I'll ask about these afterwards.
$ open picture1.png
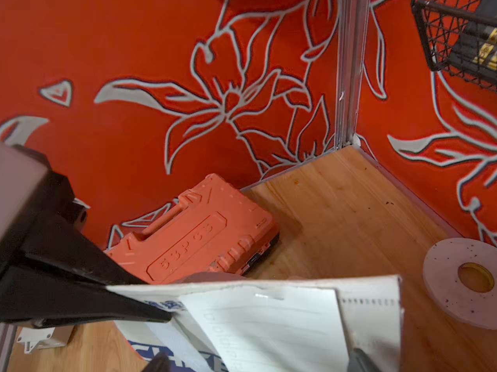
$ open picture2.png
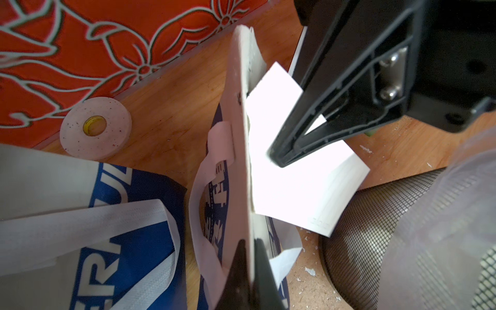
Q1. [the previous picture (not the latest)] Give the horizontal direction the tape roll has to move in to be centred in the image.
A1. left

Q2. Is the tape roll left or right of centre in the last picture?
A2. left

